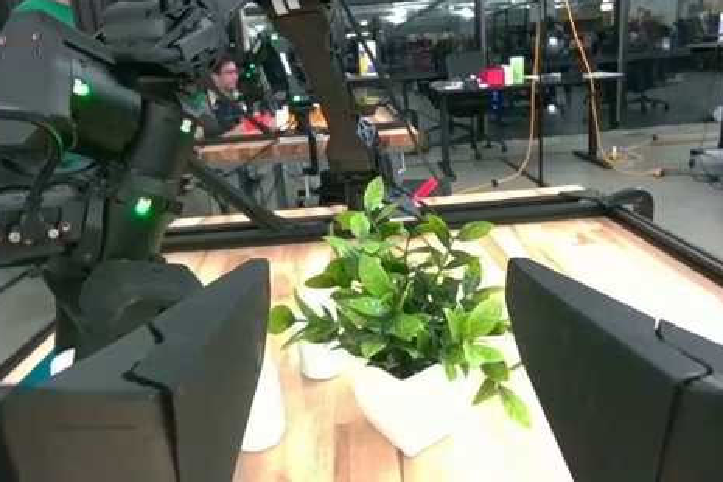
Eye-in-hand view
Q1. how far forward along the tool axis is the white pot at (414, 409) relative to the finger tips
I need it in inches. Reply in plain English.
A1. In the gripper's forward direction, the gap from the tips to the white pot at (414, 409) measures 6.2 inches.

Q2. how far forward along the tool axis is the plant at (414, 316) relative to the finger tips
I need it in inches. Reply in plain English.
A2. In the gripper's forward direction, the gap from the tips to the plant at (414, 316) measures 6.5 inches.

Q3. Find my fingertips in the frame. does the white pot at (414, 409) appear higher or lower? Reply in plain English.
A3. In the frame, the white pot at (414, 409) appears lower than the fingertips.

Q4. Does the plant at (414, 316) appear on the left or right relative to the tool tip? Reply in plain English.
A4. With respect to the fingers, the plant at (414, 316) is located on the right.

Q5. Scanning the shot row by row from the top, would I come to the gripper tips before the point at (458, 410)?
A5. Yes.

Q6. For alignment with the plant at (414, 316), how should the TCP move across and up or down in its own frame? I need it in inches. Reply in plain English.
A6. The alignment correction needed for the plant at (414, 316) in the gripper frame is 1.1 inches right and 4.5 inches down.

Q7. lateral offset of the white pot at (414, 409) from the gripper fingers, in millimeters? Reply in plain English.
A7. Measured sideways from the fingers, the position of the white pot at (414, 409) is 29 millimeters right.

